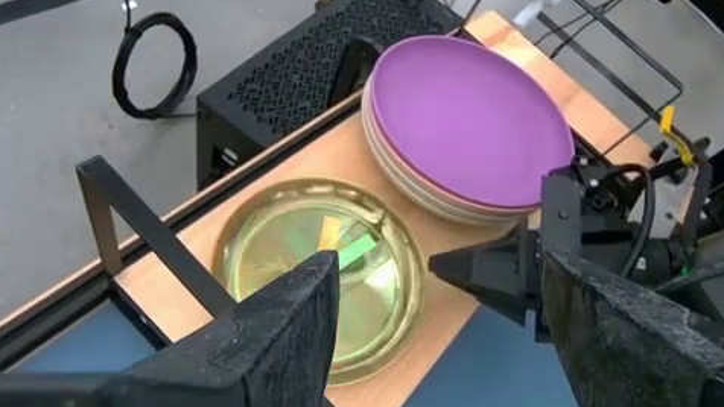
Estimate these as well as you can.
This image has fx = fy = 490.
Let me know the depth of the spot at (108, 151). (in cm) 133 cm
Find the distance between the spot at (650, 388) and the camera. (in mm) 66 mm
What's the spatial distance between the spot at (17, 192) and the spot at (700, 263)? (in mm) 1398 mm
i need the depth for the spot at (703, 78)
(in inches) 93 in
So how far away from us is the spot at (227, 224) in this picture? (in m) 0.35 m
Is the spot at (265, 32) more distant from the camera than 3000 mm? no
